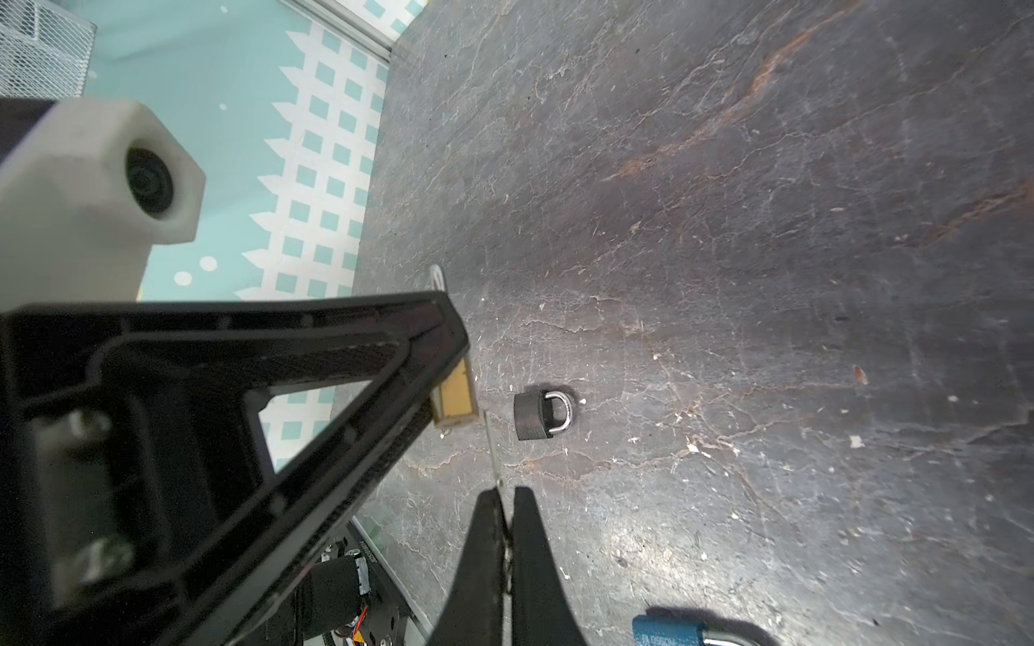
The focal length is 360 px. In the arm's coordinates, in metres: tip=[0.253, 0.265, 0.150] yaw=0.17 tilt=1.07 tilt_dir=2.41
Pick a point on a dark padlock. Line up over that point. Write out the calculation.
Dark padlock: pixel (536, 425)
Spot straight below the gripper: (504, 516)
Offset right in the picture: about -0.106 m (measured in the arm's xy plane; from this camera angle, the point appears right of the landing spot)
Offset up in the picture: about 0.021 m
Picture right, in the arm's axes = (cos(yaw), sin(yaw)) = (cos(0.17), sin(0.17)) = (0.986, 0.169)
Picture up, in the arm's axes = (-sin(yaw), cos(yaw)) = (-0.169, 0.986)
Move = offset right * picture right + offset up * picture up = -0.106 * (0.986, 0.169) + 0.021 * (-0.169, 0.986) = (-0.108, 0.003) m
Target = tip + move = (0.253, 0.265) + (-0.108, 0.003) = (0.145, 0.268) m
Distance to move = sqrt((-0.108)^2 + 0.003^2) = 0.108 m
Lined up to begin with (within 0.02 m)? 0.108 >= 0.02, so no
